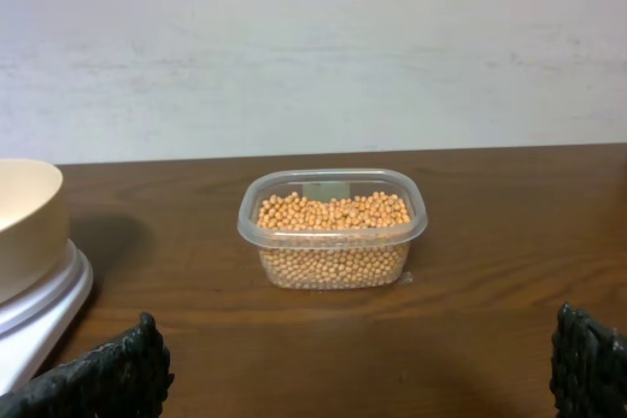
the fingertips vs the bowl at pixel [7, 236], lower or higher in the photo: lower
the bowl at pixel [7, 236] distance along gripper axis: 15.3 cm
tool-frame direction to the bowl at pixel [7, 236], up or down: down
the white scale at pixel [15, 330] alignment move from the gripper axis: 24.3 cm left, 12.1 cm down
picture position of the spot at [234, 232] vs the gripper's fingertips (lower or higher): higher
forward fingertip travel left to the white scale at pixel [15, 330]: 14.6 cm
